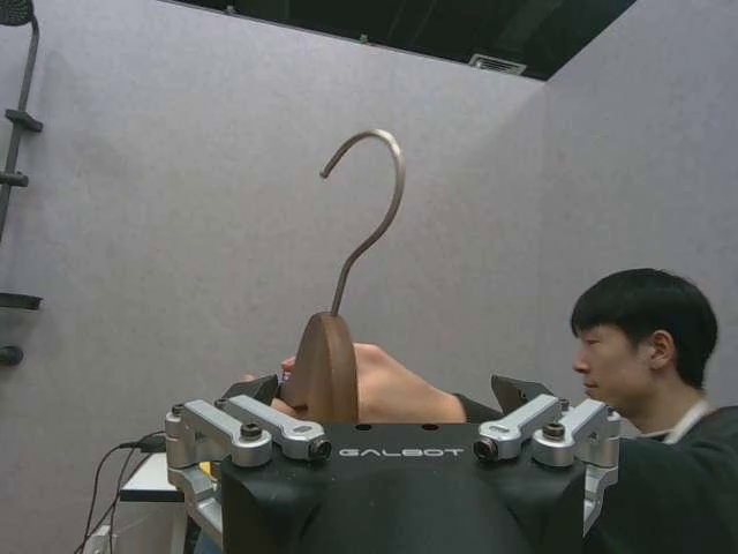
Q1. As seen in the photo, which lies farther from the camera: the surface at (481, 216) or the surface at (97, 387)?
A1. The surface at (481, 216).

Q2. Range to the surface at (91, 259), in feet?
A2. 5 ft.

Q3. what depth is the surface at (170, 531) at
Report lengths in feet.
A3. 4 ft.

Q4. What's the straight distance from the surface at (97, 387) over to the surface at (329, 100), in feet?
A4. 4 ft.

Q5. What's the range from the camera to the surface at (278, 200), in feet?
A5. 5 ft.

